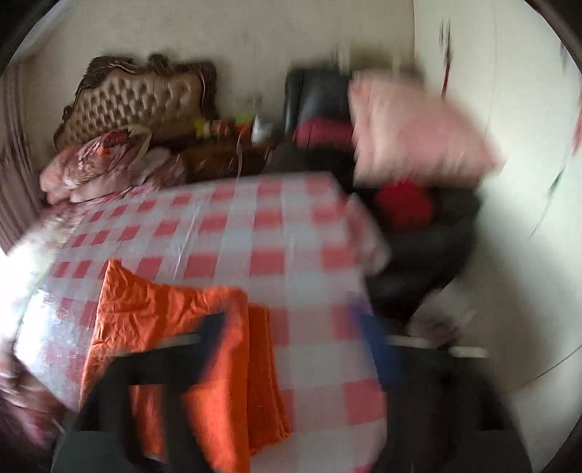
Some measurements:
Depth reading at pixel <447, 100>? -> The camera's distance to pixel <447, 100> comes out to 58.1 centimetres.
Depth reading at pixel <173, 169>? -> The camera's distance to pixel <173, 169> comes out to 116.2 centimetres.
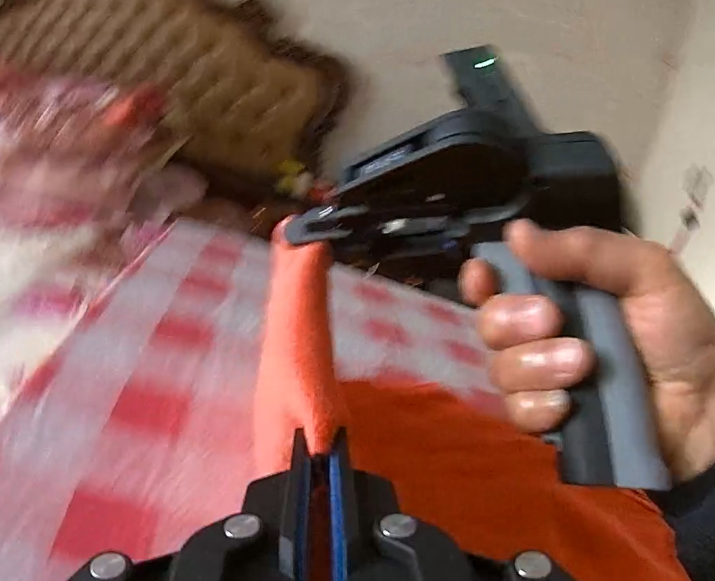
Depth reading at pixel <9, 497>? -> The camera's distance to pixel <9, 497> comes out to 16.5 centimetres.
Depth reading at pixel <277, 24>? -> The camera's distance to pixel <277, 24> comes out to 138.8 centimetres.
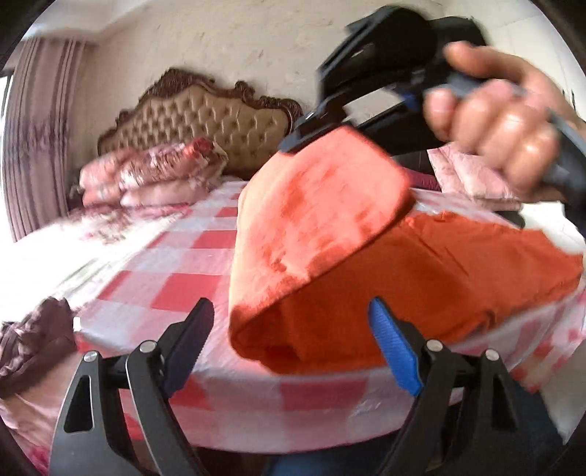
Depth reading at pixel <172, 130>? -> The camera's distance to pixel <172, 130> comes out to 148.4 centimetres.
Depth reading at pixel <185, 257>? -> The camera's distance to pixel <185, 257> comes out to 23.1 centimetres.
